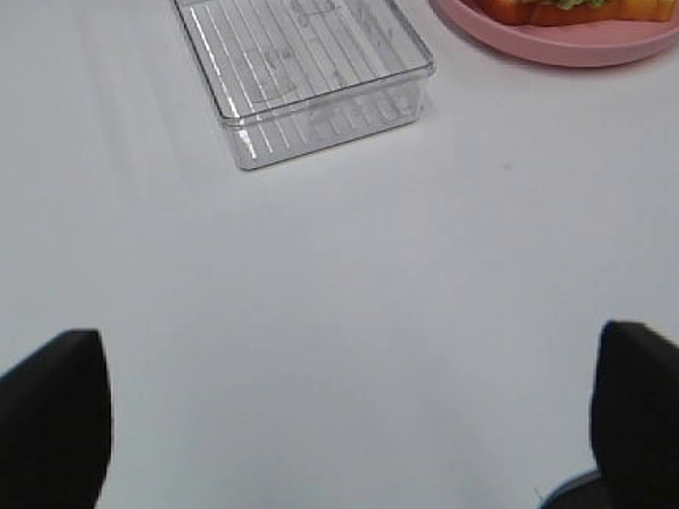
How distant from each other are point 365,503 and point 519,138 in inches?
9.53

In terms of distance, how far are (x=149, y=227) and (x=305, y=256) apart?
3.60 inches

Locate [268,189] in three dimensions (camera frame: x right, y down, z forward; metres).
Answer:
(-0.042, -0.039, 0.463)

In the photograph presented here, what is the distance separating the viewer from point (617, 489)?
0.12 meters

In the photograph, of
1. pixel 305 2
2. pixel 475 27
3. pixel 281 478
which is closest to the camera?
pixel 281 478

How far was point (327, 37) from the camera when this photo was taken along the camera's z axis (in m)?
0.54

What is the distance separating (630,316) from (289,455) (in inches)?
7.37

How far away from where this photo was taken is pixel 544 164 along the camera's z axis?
1.546 ft

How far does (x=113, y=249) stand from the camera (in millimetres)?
439

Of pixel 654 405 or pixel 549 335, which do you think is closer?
pixel 654 405

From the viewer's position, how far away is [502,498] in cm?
35.8

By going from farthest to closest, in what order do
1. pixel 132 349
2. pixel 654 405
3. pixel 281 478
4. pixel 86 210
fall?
pixel 86 210
pixel 132 349
pixel 281 478
pixel 654 405

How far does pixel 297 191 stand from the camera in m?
0.46

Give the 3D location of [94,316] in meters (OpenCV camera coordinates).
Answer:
(-0.127, 0.031, 0.415)

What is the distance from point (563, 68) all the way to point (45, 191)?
0.34 meters

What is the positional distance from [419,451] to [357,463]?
0.095 feet

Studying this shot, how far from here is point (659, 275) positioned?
42.4 centimetres

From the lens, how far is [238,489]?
36.3 centimetres

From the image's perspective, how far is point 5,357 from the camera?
403 millimetres

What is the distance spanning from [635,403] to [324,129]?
0.37 metres

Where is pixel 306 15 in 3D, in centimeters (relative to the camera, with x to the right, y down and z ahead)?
(-2.4, -17.5, 55.7)

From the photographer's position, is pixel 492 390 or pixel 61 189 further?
pixel 61 189

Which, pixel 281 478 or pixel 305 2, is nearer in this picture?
pixel 281 478
